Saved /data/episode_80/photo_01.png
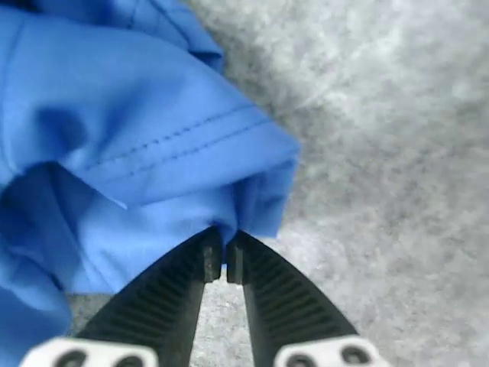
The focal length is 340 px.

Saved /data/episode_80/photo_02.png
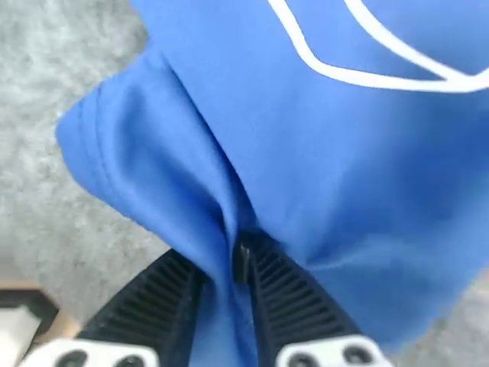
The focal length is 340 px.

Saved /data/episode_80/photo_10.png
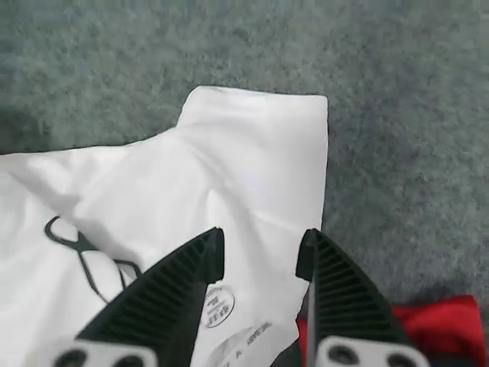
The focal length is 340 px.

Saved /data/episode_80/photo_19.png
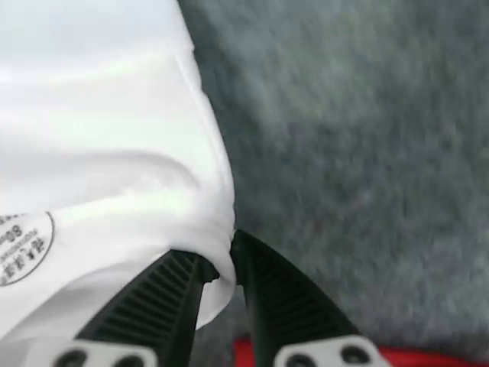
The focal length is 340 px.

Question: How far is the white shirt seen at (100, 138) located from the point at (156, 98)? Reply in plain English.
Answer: Taking depth into account, the white shirt seen at (100, 138) and the point at (156, 98) are 2.3cm apart.

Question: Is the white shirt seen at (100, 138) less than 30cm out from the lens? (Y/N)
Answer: Y.

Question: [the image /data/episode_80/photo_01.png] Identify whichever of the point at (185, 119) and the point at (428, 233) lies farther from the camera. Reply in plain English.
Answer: Between the point at (185, 119) and the point at (428, 233), the object deeper in the scene is the point at (428, 233).

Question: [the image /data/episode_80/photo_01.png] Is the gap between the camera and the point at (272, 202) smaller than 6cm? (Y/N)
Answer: N.

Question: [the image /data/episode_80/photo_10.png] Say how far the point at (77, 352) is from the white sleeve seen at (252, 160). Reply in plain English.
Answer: Taking depth into account, the point at (77, 352) and the white sleeve seen at (252, 160) are 19.3cm apart.

